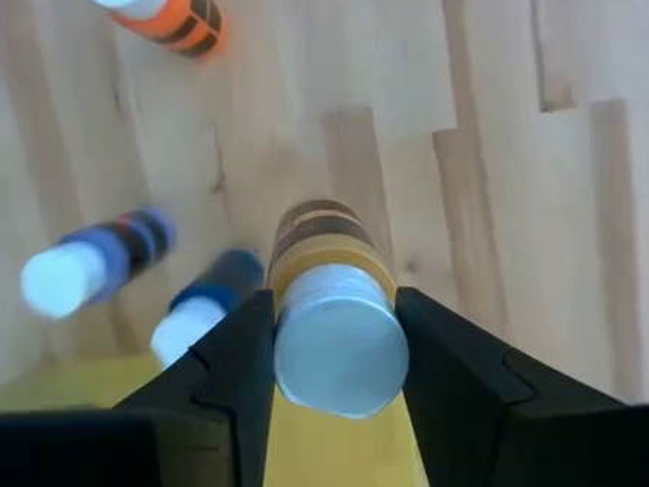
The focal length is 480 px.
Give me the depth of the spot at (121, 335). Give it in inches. roughly 11.7 inches
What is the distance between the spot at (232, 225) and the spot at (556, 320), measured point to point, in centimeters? roughly 19.4 centimeters
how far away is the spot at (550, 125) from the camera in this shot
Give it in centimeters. roughly 26.0 centimeters
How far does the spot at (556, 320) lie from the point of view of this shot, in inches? roughly 11.1 inches
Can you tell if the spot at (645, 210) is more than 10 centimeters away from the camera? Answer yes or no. yes
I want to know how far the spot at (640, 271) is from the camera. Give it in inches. roughly 10.8 inches
